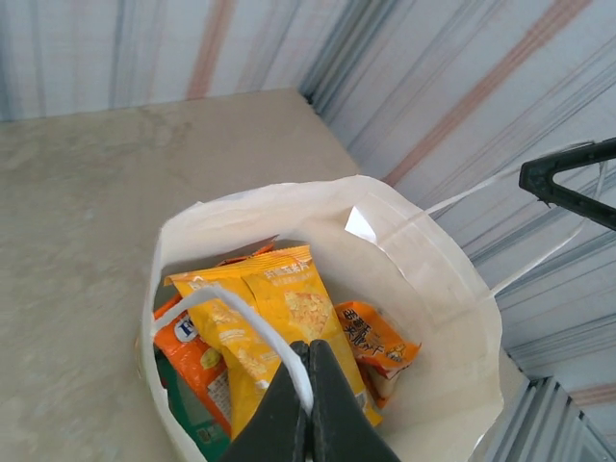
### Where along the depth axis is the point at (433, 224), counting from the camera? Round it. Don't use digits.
Twenty-six centimetres.

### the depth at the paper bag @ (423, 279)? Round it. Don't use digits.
Twenty-eight centimetres.

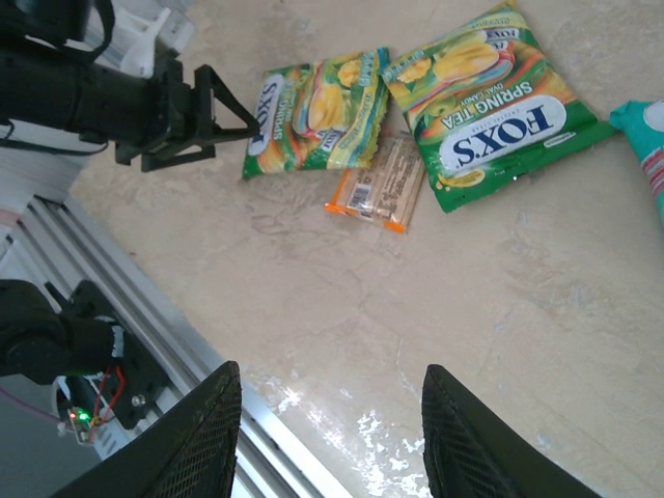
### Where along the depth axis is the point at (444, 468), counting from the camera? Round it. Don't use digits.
Eight centimetres.

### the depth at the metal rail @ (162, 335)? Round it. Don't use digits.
Forty-five centimetres.

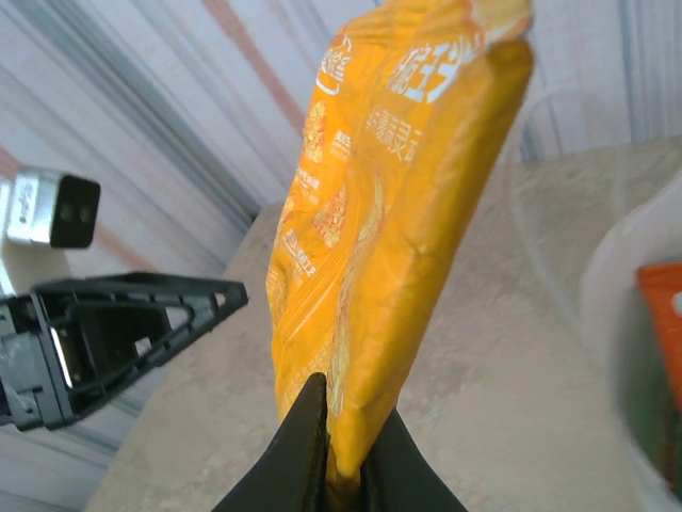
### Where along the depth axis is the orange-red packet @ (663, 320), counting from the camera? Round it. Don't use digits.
Twenty-two centimetres.

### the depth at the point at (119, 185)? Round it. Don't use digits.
Eighty centimetres.

